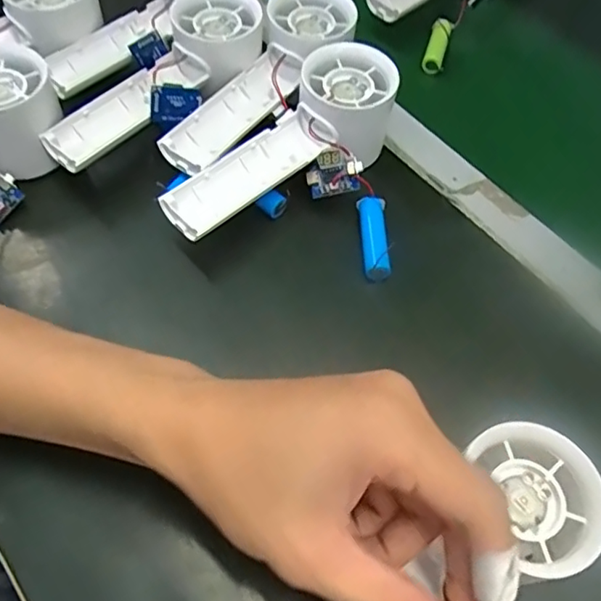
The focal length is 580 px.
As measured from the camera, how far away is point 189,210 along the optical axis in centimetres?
32.5

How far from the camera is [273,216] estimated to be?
0.34 meters

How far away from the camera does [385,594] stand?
0.19 metres

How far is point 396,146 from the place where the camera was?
385 mm

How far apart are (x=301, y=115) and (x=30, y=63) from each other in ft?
0.52

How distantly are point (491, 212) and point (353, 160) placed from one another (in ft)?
0.32

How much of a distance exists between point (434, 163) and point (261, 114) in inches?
4.66

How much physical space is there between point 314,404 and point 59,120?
246 millimetres

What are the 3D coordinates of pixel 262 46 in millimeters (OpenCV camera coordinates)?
(-25, -165, 376)

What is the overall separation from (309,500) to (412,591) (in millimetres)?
48

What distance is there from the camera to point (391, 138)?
1.248 feet

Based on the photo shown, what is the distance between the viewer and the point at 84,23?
0.38 meters

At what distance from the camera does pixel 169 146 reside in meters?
0.34

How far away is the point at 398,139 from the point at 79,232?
0.21 meters

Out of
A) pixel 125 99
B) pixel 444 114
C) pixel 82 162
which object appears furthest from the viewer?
pixel 444 114

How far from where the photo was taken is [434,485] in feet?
0.59

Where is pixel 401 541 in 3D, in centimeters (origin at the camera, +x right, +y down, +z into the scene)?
(3.8, 8.9, 21.4)

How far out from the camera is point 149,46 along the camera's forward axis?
1.217 feet

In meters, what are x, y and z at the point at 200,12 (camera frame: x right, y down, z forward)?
(-0.064, -0.185, 0.372)

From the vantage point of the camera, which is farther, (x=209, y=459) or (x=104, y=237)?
(x=104, y=237)

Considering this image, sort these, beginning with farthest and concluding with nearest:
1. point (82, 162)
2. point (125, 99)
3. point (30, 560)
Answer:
point (125, 99) > point (82, 162) > point (30, 560)

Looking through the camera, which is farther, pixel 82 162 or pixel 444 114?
pixel 444 114
